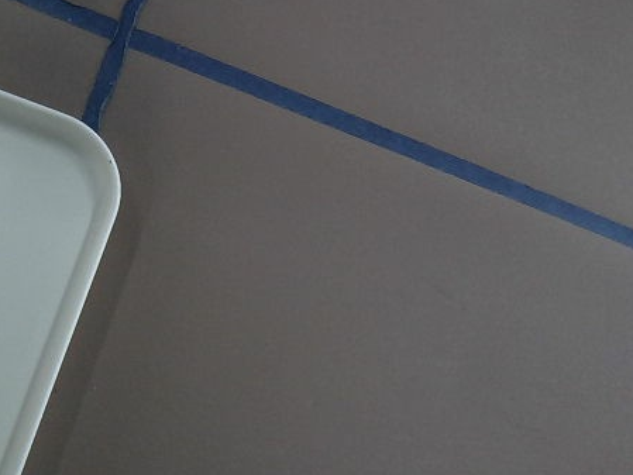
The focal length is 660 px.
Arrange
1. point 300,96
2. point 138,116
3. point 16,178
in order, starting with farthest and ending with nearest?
point 300,96
point 138,116
point 16,178

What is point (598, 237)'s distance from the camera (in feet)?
1.190

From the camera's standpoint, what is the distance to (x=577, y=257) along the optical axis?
358 millimetres

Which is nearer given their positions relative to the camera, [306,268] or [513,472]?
[306,268]

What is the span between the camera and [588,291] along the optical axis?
35.9cm

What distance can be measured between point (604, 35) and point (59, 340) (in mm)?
323

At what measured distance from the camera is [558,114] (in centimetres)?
36.2

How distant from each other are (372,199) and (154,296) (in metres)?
0.117

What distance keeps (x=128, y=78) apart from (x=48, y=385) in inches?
5.65

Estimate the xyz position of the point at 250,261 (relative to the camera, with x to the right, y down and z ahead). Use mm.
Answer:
(-32, 11, 310)

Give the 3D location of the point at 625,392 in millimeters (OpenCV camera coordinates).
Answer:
(164, 83, 360)

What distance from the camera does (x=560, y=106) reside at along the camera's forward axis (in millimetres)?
362

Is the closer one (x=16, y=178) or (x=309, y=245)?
(x=16, y=178)

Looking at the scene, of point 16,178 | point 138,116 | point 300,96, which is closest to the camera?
point 16,178

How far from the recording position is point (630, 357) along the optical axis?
1.191ft

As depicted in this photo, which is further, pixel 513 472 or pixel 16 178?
pixel 513 472

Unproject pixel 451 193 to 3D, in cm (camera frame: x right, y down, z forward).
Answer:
(6.9, -2.2, 34.1)

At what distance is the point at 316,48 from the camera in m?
0.327

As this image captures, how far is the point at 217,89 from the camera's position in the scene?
0.312 metres

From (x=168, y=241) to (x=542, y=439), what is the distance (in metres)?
0.216

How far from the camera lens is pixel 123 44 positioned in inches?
11.89

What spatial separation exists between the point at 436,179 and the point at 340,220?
5.5 centimetres

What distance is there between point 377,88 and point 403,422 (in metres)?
0.167
